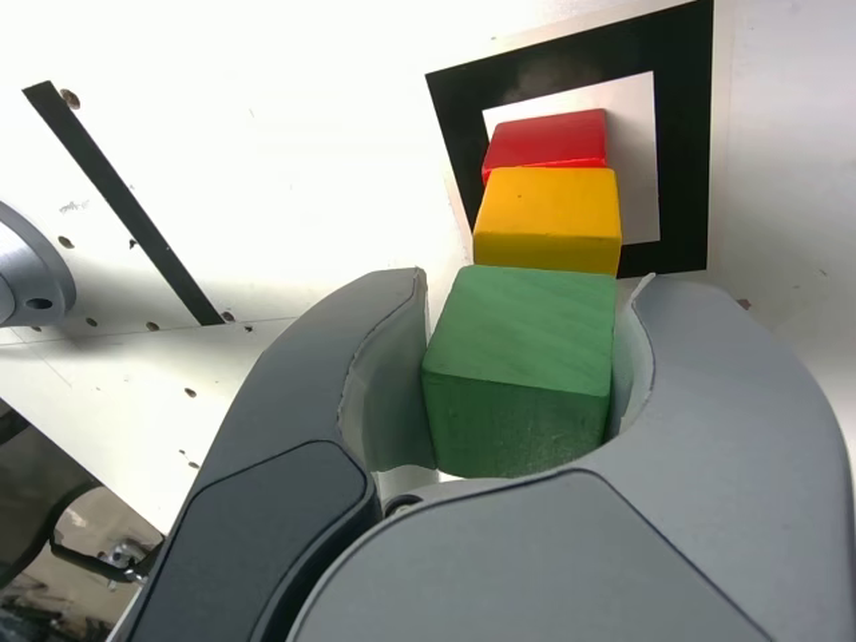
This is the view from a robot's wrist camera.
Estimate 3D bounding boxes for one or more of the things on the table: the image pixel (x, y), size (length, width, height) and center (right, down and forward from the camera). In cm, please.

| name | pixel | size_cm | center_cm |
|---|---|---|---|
| red block | [574, 139] | [4.0, 0.7, 3.7] | [4.1, -6.4, 18.4] |

